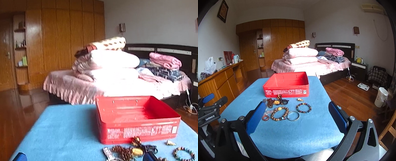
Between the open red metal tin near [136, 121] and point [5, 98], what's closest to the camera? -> The open red metal tin near [136, 121], it seems.
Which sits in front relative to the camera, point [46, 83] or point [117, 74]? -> Point [117, 74], it seems.
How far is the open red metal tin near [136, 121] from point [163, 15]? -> Best guess: 300 centimetres.
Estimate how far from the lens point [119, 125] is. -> 34 centimetres from the camera.
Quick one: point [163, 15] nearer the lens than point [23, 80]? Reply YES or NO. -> YES
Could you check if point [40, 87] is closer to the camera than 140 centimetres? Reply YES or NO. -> NO
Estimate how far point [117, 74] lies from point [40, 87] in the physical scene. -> I'd say 249 centimetres.
